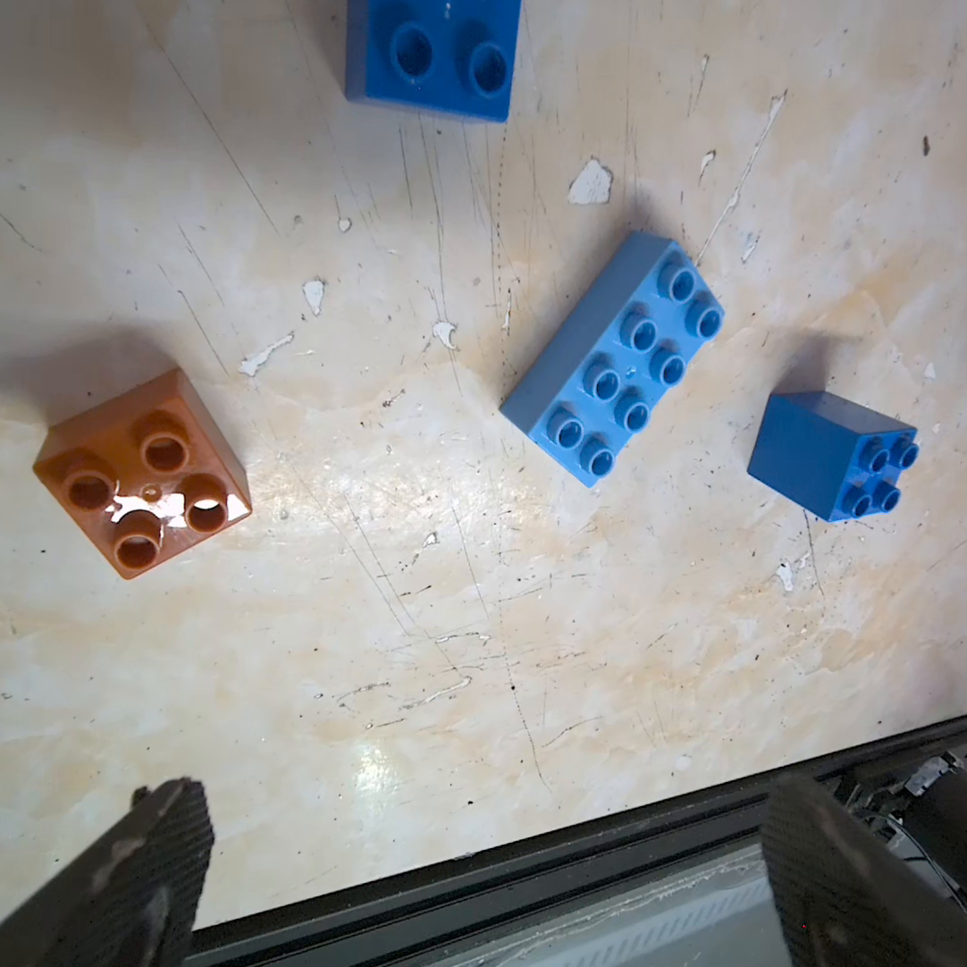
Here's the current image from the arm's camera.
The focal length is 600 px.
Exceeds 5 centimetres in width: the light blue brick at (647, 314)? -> No
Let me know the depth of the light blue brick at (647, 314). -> 16.6 centimetres
